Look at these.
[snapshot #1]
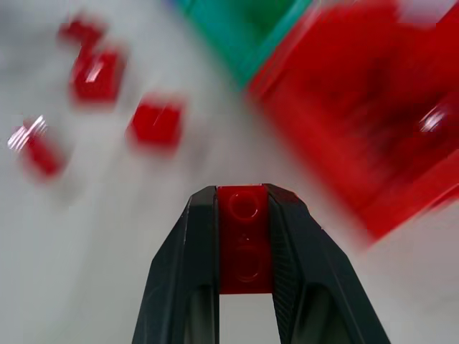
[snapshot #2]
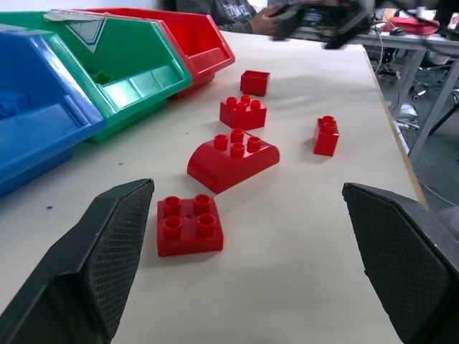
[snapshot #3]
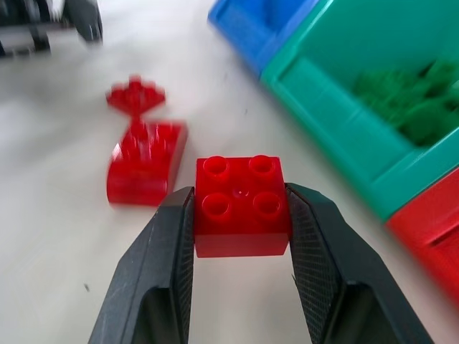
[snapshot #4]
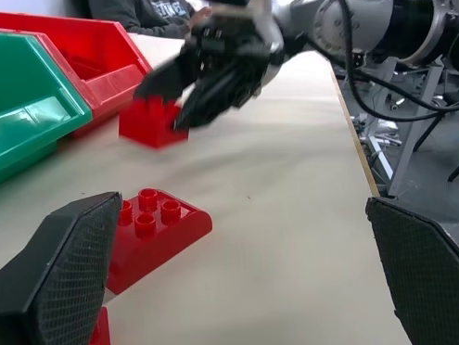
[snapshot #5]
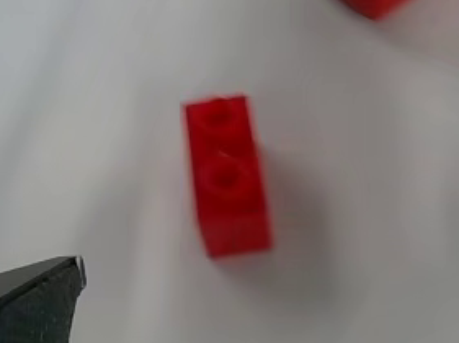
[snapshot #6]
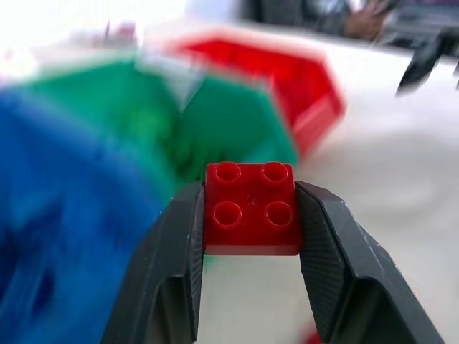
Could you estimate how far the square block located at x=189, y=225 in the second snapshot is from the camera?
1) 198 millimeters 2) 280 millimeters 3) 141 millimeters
3

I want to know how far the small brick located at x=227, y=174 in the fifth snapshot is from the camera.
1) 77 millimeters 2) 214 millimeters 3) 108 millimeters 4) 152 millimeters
4

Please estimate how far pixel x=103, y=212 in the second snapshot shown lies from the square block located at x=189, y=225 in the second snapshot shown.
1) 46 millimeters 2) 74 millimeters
2

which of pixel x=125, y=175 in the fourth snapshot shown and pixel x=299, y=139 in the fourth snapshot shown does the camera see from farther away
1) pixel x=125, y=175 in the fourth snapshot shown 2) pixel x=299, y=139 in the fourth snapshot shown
2

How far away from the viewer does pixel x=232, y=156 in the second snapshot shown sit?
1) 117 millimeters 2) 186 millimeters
2

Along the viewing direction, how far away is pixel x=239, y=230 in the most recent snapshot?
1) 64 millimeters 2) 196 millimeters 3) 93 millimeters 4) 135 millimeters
3

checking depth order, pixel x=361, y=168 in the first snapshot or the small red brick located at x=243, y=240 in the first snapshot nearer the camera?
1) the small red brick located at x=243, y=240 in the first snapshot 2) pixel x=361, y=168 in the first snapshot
1

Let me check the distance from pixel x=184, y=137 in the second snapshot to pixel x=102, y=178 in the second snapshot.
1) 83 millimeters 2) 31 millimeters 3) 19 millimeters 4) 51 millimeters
1

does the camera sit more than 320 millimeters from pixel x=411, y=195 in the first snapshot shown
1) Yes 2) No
2

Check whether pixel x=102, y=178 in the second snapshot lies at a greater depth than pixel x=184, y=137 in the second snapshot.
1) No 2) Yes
1

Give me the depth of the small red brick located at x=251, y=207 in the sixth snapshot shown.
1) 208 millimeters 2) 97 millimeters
2

